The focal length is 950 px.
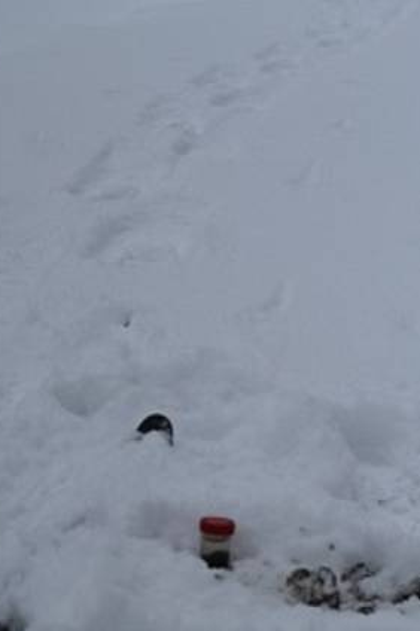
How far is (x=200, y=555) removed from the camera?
266 cm

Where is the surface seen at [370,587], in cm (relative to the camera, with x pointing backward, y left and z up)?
(-261, -42, -72)

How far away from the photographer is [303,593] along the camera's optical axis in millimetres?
2535

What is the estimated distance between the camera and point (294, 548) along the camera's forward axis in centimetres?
273

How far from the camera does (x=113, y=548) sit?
2631 mm

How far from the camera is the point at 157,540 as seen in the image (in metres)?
2.71

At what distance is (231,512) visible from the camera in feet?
9.24

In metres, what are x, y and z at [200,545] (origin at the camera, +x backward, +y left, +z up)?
(-2.68, 0.03, -0.64)

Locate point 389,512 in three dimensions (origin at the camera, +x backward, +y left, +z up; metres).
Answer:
(-2.89, -0.53, -0.58)

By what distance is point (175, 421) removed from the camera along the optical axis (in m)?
3.24

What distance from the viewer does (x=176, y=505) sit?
2821 mm

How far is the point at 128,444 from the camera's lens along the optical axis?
10.1ft
